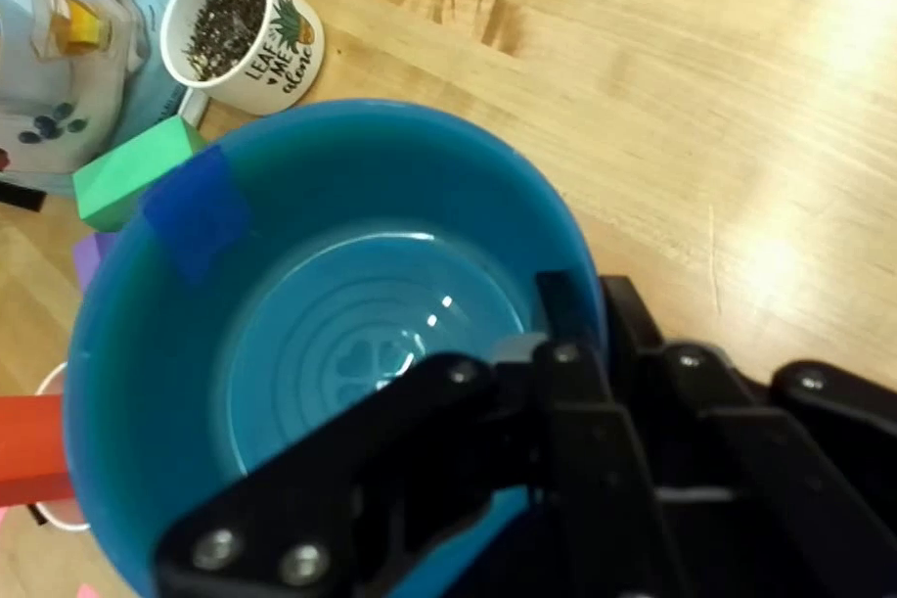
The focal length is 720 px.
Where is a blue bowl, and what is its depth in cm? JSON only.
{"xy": [361, 285], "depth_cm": 21.2}
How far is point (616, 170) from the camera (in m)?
0.345
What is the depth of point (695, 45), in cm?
33.9
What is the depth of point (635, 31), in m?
0.353
